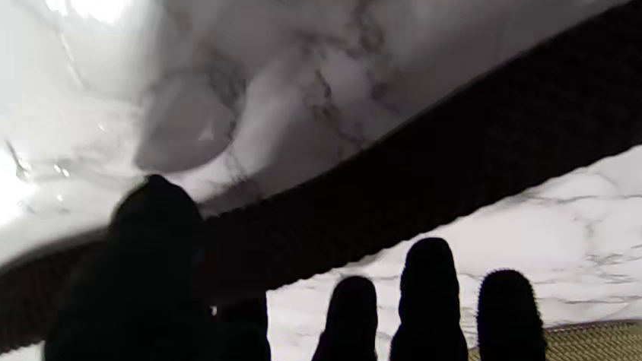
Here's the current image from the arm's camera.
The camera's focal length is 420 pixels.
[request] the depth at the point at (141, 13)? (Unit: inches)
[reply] 3.3 in
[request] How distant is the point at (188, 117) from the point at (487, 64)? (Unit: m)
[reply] 0.071 m
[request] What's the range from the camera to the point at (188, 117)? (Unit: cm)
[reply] 10.3 cm
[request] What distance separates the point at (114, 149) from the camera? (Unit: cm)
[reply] 10.9 cm
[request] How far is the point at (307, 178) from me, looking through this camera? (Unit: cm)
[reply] 12.2 cm
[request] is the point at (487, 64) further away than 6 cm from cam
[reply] Yes
